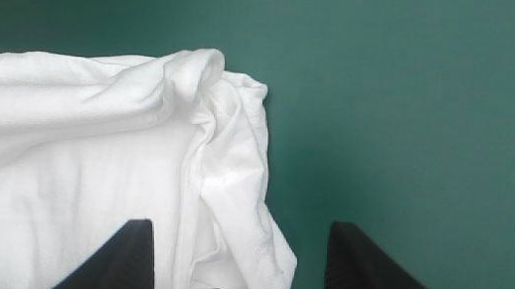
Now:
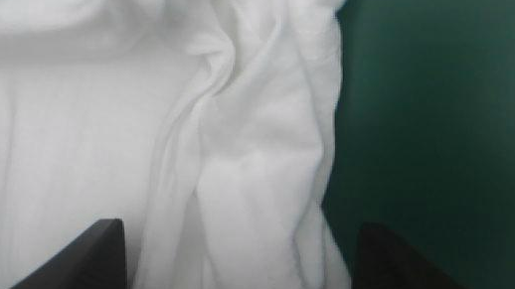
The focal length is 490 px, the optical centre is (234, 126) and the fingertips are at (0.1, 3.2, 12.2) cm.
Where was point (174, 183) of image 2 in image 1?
[192, 190]
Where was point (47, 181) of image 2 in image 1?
[110, 202]
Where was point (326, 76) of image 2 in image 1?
[261, 132]
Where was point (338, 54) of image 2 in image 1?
[265, 121]
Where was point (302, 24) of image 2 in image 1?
[248, 106]
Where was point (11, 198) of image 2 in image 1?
[87, 217]
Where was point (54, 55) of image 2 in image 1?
[113, 131]
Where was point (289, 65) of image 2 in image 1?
[245, 126]
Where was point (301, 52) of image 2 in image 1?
[249, 120]
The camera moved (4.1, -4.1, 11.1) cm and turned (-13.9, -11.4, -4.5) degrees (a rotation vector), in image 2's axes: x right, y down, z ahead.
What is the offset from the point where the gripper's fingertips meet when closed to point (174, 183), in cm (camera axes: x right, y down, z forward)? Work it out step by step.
In image 1: (192, 190)
Lens distortion: small
With the camera's turn undone = (192, 190) rotated by (13.9, 11.4, 4.5) degrees = (290, 71)
Parallax in x = 290 − 174 = 116 px
Pixels from centre = 290 − 234 = 56 px
Depth = (focal length × move right − pixels from centre × move ahead) / parallax = (490 × 4.1 − 56 × 11.1) / 116 = (2009 − 621.6) / 116 = 1387.4 / 116 = 12.0 cm
Right of the camera = (x − centre x) × depth / focal length = (174 − 234) × 12.0 / 490 = -1.5 cm
Down from the camera = (y − centre y) × depth / focal length = (183 − 126) × 12.0 / 490 = 1.4 cm
Offset = (right, down, depth) − fingertips = (-1.5, 1.4, 12.0) − (0.1, 3.2, 12.2) = (-1.6, -1.8, -0.2) cm
Between the fingers? maybe
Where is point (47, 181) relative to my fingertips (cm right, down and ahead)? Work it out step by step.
In image 1: (110, 202)
Lens distortion: small
With the camera's turn undone = (110, 202) rotated by (13.9, 11.4, 4.5) degrees = (210, 76)
Parallax in x = 210 − 47 = 163 px
Pixels from centre = 210 − 234 = -24 px
Depth = (focal length × move right − pixels from centre × move ahead) / parallax = (490 × 4.1 − (-24) × 11.1) / 163 = (2009 − (-266.4)) / 163 = 2275.4 / 163 = 14.0 cm
Right of the camera = (x − centre x) × depth / focal length = (47 − 234) × 14.0 / 490 = -5.3 cm
Down from the camera = (y − centre y) × depth / focal length = (181 − 126) × 14.0 / 490 = 1.6 cm
Offset = (right, down, depth) − fingertips = (-5.3, 1.6, 14.0) − (0.1, 3.2, 12.2) = (-5.4, -1.6, 1.8) cm
Between the fingers? no
